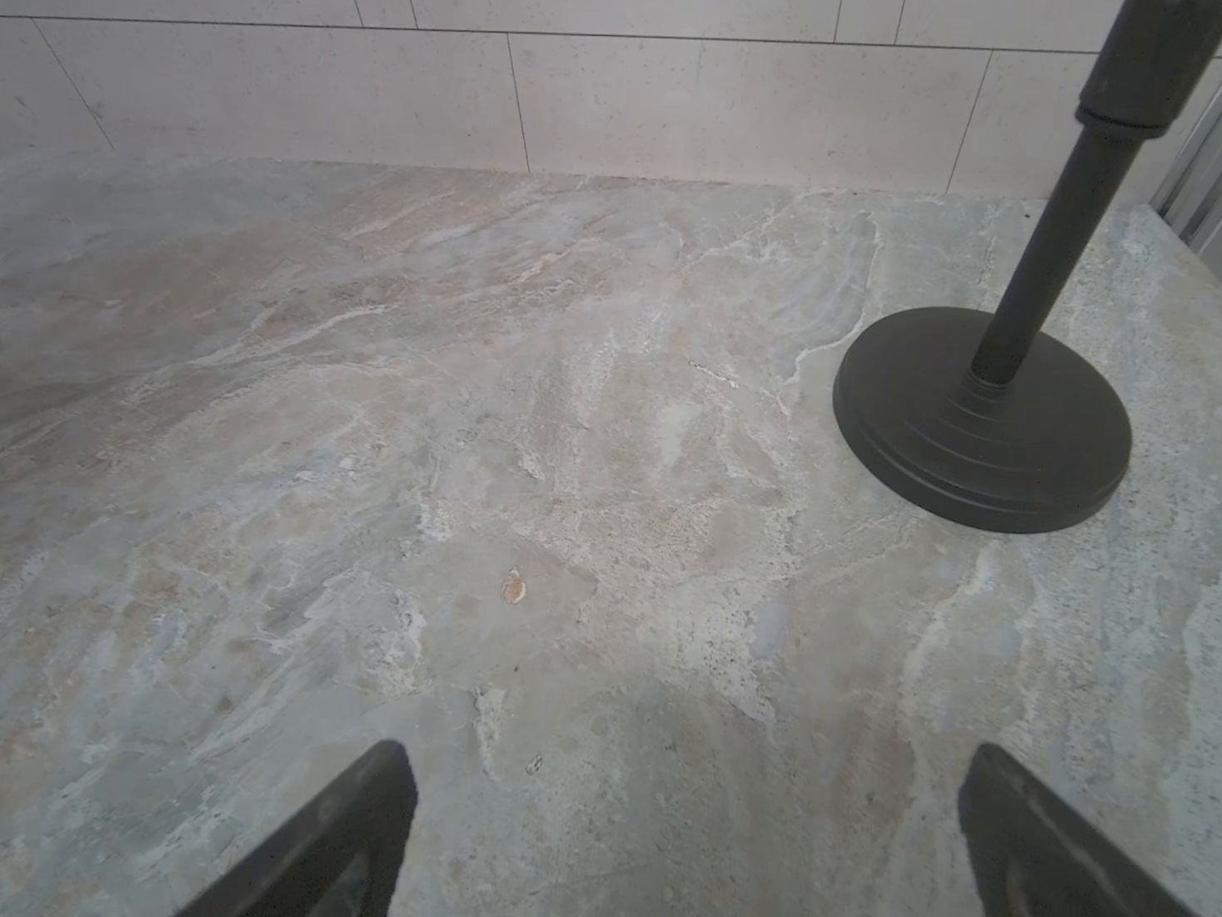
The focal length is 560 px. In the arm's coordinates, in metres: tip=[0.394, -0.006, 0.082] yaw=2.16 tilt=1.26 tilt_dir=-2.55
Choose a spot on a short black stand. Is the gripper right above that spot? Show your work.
Short black stand: pixel (979, 428)
Where the gripper would land: (682, 867)
Offset right in the picture ≈ 0.115 m
Offset up in the picture ≈ 0.131 m
Picture right, in the arm's axes = (cos(yaw), sin(yaw)) = (cos(2.16), sin(2.16)) = (-0.556, 0.831)
Picture up, in the arm's axes = (-sin(yaw), cos(yaw)) = (-0.831, -0.556)
Move = offset right × picture right + offset up × picture up = 0.115 × (-0.556, 0.831) + 0.131 × (-0.831, -0.556) = (-0.173, 0.023) m
New position = tip + move = (0.394, -0.006) + (-0.173, 0.023) = (0.221, 0.017) m
Length of the move = √((-0.173)² + 0.023²) = 0.175 m
Lined up (within 0.02 m)? 0.175 ≥ 0.02, so no
